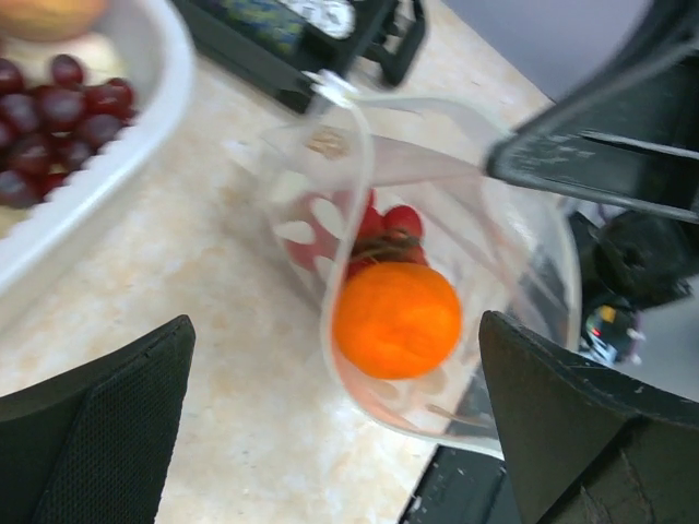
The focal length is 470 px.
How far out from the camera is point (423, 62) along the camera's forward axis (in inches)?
22.35

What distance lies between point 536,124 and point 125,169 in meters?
0.190

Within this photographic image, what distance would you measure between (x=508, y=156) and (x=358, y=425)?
274 mm

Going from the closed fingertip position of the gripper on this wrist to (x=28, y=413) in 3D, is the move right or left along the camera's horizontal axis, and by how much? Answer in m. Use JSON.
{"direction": "left", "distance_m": 0.048}

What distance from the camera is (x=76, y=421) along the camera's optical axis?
0.080m

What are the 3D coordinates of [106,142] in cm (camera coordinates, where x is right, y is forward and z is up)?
(-12.9, 24.7, 6.4)

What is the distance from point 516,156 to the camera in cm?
18.0

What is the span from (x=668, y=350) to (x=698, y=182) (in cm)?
45.9

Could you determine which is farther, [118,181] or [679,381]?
[679,381]

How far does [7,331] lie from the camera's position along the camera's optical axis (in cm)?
31.3

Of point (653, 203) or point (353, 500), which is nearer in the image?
point (653, 203)

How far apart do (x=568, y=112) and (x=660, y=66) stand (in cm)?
3.5

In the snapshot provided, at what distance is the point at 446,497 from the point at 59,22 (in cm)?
42.8

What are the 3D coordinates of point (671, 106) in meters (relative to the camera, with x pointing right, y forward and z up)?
(0.124, 0.183, 0.060)

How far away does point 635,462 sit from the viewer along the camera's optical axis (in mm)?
72

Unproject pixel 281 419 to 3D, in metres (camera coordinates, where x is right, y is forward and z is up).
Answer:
(-0.053, 0.363, -0.122)

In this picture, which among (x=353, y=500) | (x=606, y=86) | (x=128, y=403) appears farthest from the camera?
(x=353, y=500)

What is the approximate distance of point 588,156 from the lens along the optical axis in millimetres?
184

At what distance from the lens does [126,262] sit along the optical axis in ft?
1.175

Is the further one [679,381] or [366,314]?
[679,381]

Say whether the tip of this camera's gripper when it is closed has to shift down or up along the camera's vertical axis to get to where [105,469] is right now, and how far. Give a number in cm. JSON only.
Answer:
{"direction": "down", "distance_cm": 2.1}

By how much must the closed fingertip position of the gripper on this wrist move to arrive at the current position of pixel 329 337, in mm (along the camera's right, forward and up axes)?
(-10, 153, -29)

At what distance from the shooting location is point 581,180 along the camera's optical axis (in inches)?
7.34

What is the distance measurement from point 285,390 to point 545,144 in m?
0.272

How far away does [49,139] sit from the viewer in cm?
24.2

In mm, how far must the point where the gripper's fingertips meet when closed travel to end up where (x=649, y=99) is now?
147

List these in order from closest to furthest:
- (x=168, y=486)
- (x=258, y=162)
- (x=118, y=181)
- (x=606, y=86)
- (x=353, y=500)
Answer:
(x=606, y=86) → (x=118, y=181) → (x=168, y=486) → (x=353, y=500) → (x=258, y=162)
